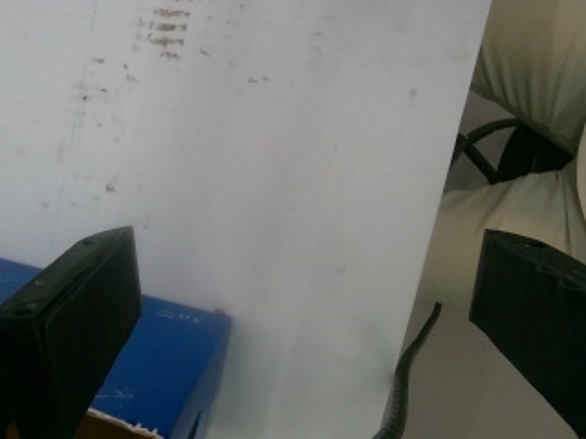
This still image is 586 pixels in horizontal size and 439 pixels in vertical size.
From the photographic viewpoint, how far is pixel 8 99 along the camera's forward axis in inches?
12.37

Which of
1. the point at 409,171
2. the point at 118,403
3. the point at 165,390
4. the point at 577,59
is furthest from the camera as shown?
the point at 577,59

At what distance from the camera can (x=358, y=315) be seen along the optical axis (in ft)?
1.036

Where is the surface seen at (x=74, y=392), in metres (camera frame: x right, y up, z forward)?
(-0.039, -0.031, 0.068)

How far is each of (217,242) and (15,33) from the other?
0.241 m

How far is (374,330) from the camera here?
12.44 inches

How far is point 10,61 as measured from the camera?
0.312m

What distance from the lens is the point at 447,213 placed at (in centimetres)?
45.8

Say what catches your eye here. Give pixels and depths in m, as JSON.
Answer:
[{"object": "box", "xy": [171, 357], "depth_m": 0.231}]

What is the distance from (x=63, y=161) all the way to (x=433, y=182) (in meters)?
0.297

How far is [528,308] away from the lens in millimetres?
81

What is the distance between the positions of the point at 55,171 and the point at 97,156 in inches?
1.53

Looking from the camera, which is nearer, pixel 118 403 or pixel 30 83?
pixel 118 403

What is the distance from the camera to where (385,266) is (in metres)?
0.314

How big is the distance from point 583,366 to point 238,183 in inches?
10.46

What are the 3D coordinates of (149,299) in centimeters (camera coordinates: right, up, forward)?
(-11.5, -6.4, 31.1)

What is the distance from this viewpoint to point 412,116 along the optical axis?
309 millimetres

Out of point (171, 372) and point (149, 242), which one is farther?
point (149, 242)
